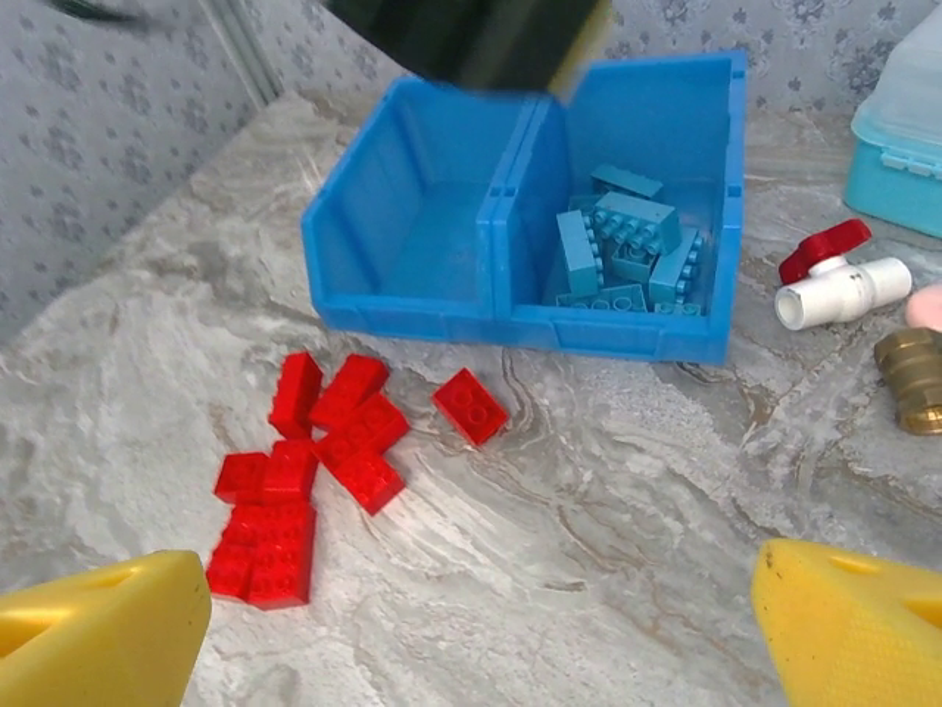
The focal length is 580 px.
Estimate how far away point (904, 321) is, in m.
0.391
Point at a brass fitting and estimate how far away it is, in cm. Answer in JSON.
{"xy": [907, 354], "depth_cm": 34.1}
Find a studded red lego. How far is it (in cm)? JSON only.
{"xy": [462, 398], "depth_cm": 40.9}
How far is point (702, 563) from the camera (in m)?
0.327
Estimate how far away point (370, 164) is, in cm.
49.5
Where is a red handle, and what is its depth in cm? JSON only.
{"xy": [845, 236], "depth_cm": 38.2}
